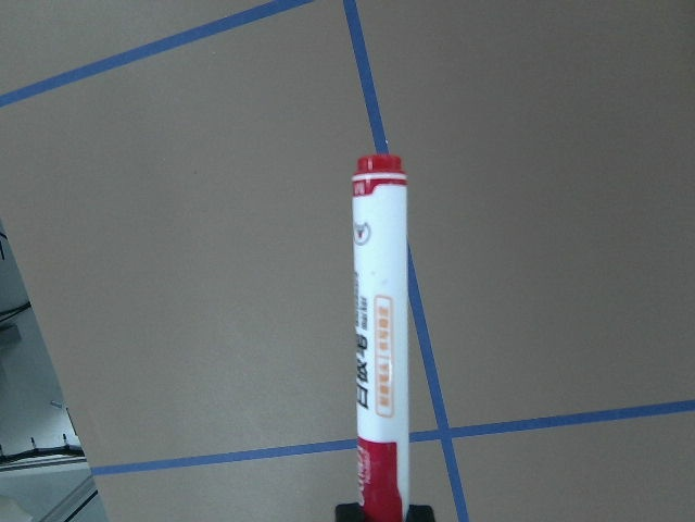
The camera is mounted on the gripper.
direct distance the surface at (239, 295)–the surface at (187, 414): 6 inches
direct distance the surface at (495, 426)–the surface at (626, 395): 4 inches
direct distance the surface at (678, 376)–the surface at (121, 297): 20 inches
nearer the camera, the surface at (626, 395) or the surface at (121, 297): the surface at (626, 395)
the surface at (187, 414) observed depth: 21 inches
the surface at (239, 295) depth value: 19 inches
